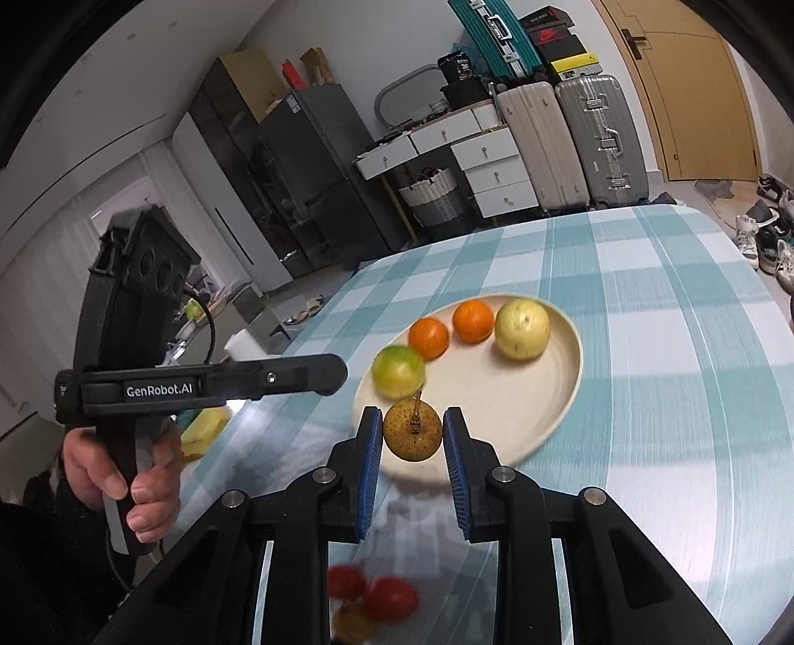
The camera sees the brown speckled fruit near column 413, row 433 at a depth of 11.6cm.
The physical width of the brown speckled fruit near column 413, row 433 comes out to 2.4cm.
